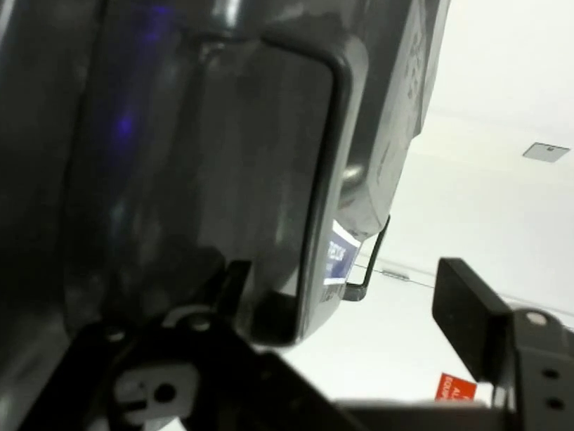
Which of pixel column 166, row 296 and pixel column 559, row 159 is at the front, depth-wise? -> pixel column 166, row 296
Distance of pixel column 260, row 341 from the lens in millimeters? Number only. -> 155
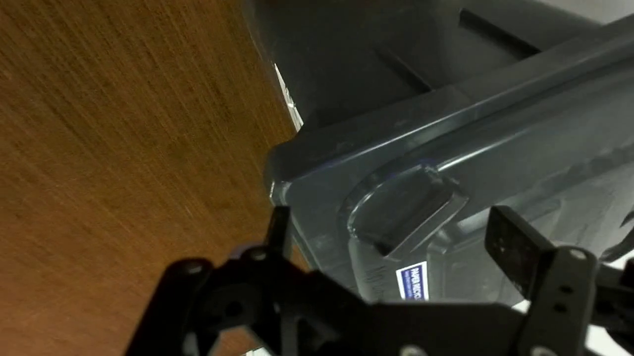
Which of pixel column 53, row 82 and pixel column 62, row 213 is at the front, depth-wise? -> pixel column 53, row 82
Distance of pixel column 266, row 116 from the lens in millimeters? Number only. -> 1109
